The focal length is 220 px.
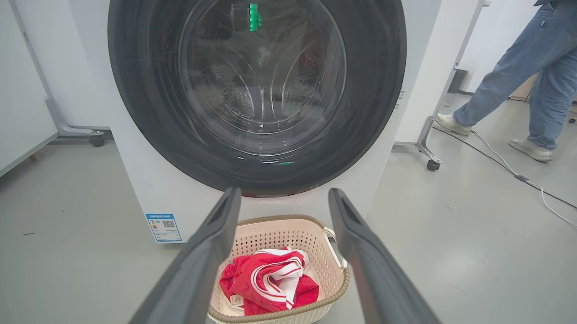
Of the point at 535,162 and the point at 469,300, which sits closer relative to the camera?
the point at 469,300

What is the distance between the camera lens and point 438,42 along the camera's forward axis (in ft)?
2.885

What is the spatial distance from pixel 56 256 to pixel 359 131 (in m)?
0.818

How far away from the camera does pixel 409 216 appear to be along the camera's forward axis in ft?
2.576

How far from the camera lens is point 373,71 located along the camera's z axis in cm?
35.9

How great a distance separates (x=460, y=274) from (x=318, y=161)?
1.760 ft

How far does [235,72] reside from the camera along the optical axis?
0.399m

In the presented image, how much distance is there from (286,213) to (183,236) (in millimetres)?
283

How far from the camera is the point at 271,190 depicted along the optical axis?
46.7cm

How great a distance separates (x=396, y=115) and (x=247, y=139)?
0.307 m

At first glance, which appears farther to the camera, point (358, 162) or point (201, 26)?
point (358, 162)

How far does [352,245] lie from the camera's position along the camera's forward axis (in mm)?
76

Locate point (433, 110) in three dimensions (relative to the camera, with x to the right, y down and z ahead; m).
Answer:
(0.700, -0.312, 1.060)

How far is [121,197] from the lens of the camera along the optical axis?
0.755m

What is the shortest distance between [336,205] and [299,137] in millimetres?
377

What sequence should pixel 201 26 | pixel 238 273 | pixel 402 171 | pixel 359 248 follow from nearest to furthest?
pixel 359 248, pixel 201 26, pixel 238 273, pixel 402 171

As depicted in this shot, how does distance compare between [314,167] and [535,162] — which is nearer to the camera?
[314,167]

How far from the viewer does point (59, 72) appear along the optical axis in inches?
32.43

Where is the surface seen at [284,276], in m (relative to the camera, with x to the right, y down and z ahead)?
(-0.012, 0.216, 0.465)

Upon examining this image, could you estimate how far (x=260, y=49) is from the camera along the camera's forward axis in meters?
0.375

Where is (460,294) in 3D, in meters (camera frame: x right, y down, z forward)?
(0.437, 0.310, 0.548)

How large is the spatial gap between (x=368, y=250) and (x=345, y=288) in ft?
1.246

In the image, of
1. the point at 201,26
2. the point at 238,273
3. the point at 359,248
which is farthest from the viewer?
the point at 238,273
